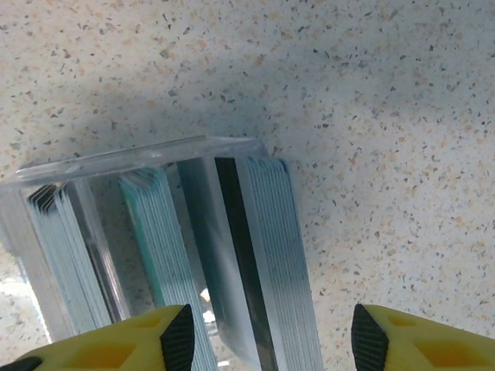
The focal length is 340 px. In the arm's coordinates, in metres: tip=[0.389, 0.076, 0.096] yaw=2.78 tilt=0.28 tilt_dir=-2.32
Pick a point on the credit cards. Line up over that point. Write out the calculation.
Credit cards: pixel (271, 270)
Where the gripper would land: (269, 300)
Gap right in the picture ≈ 0.001 m
Gap up in the picture ≈ 0.010 m
Picture right, in the arm's axes = (cos(yaw), sin(yaw)) = (cos(2.78), sin(2.78)) = (-0.935, 0.354)
Picture up, in the arm's axes = (-sin(yaw), cos(yaw)) = (-0.354, -0.935)
Move = gap right × picture right + gap up × picture up = 0.001 × (-0.935, 0.354) + 0.010 × (-0.354, -0.935) = (-0.004, -0.009) m
Target = tip + move = (0.389, 0.076) + (-0.004, -0.009) = (0.385, 0.067) m
Length of the move = √((-0.004)² + (-0.009)²) = 0.010 m
Already lined up (within 0.02 m)? 0.010 < 0.02, so yes
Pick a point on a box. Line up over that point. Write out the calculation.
Box: pixel (120, 162)
Where the gripper would land: (269, 300)
Gap right in the picture ≈ -0.064 m
Gap up in the picture ≈ 0.036 m
Picture right, in the arm's axes = (cos(yaw), sin(yaw)) = (cos(2.78), sin(2.78)) = (-0.935, 0.354)
Picture up, in the arm's axes = (-sin(yaw), cos(yaw)) = (-0.354, -0.935)
Move = gap right × picture right + gap up × picture up = -0.064 × (-0.935, 0.354) + 0.036 × (-0.354, -0.935) = (0.047, -0.056) m
Target = tip + move = (0.389, 0.076) + (0.047, -0.056) = (0.436, 0.020) m
Length of the move = √(0.047² + (-0.056)²) = 0.073 m
Already lined up (within 0.02 m)? 0.073 ≥ 0.02, so no
